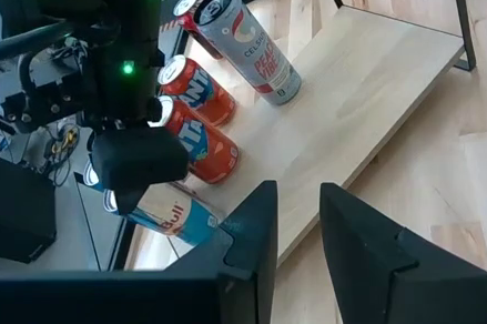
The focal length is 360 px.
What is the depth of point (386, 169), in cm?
40.4
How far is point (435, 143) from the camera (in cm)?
38.9
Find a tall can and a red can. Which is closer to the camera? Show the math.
Tall can: at (230, 26), depth ≈ 38.3 cm
Red can: at (212, 149), depth ≈ 43.0 cm
Compare the depths: 38.3 < 43.0
Closer: tall can
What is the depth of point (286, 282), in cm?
40.0
